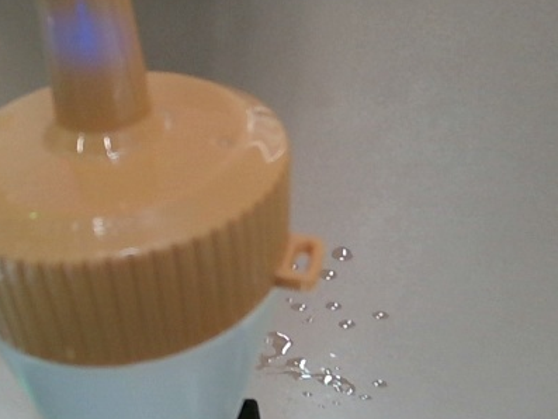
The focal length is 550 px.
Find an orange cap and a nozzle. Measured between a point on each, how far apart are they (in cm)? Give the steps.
Orange cap: pixel (113, 236), depth ~ 6.7 cm
Nozzle: pixel (86, 20), depth ~ 7.0 cm
Offset across the image ~ 2.8 cm
Depth offset = 7.0 - 6.7 = 0.3 cm
Straight-line distance = sqrt(offset across the image**2 + depth offset**2) = sqrt(2.8**2 + 0.3**2) = 2.8 cm
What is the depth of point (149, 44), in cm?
25.5
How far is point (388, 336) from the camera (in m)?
0.399
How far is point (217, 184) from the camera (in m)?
0.074
